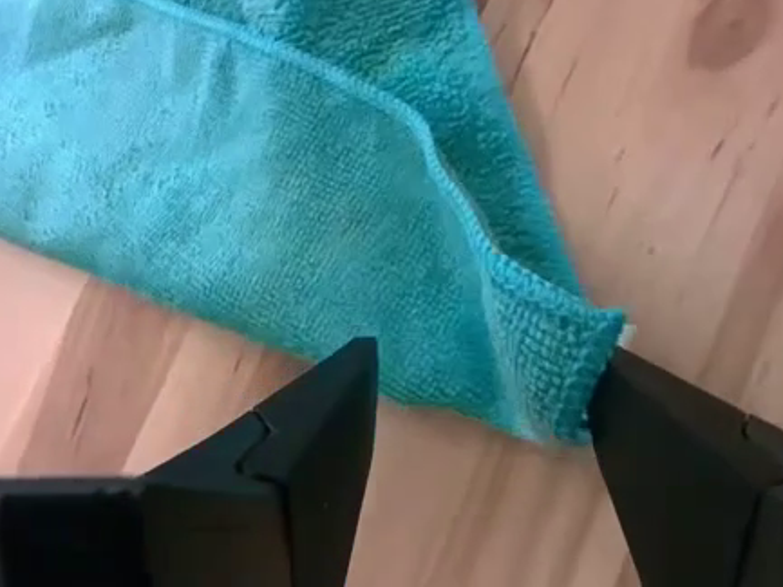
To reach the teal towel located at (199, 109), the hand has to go left.
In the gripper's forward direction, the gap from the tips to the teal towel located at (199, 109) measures 9 cm.
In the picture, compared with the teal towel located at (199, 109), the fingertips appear lower.
